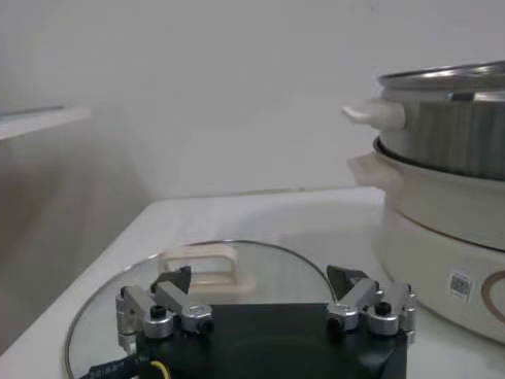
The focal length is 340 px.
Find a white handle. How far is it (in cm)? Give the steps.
Location: (379, 113)
Endpoints: (345, 114), (405, 114)
Size in pixels = 405 - 345 = 60 px
True size ≈ 5.2 cm
Depth = focal length · true size / size in pixels = 340 · 5.2 / 60 = 29.5 cm
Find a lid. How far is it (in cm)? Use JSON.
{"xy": [293, 280], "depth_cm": 39.9}
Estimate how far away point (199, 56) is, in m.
0.629
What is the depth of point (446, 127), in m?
0.255
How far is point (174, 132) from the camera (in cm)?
68.3
